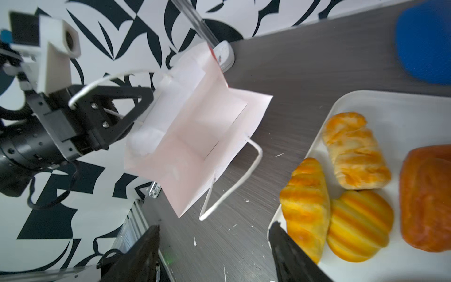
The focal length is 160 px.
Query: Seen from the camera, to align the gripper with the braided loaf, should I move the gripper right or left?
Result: Right.
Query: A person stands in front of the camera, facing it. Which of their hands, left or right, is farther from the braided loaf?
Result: Right.
